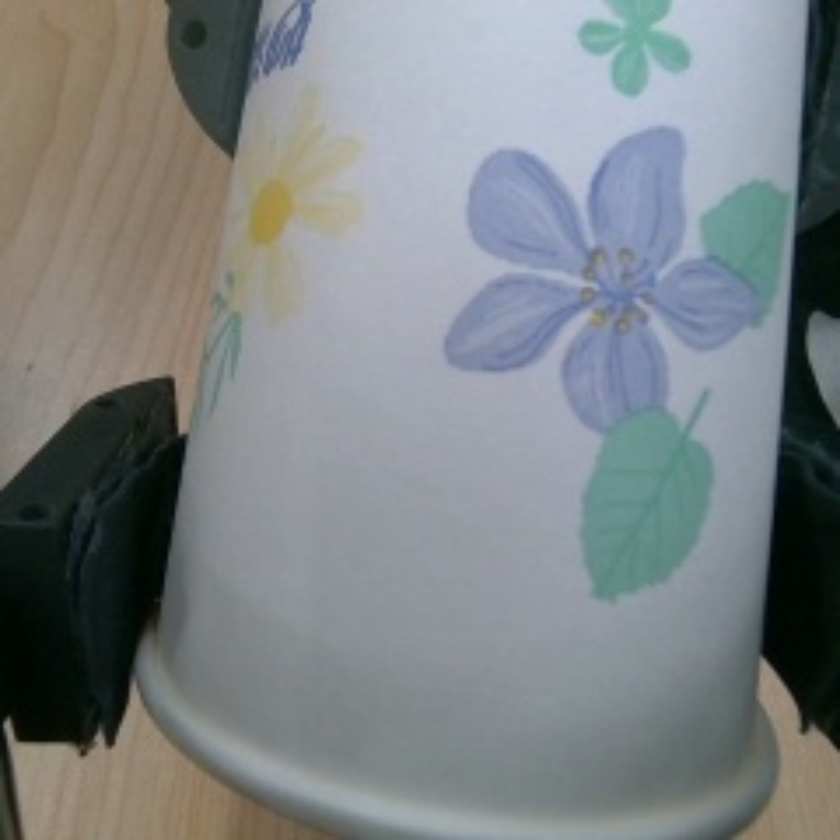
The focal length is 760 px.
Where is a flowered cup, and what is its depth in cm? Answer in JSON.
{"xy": [453, 642], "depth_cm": 5.2}
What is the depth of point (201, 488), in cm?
6.2
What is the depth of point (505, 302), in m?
0.05
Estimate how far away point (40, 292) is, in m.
0.21
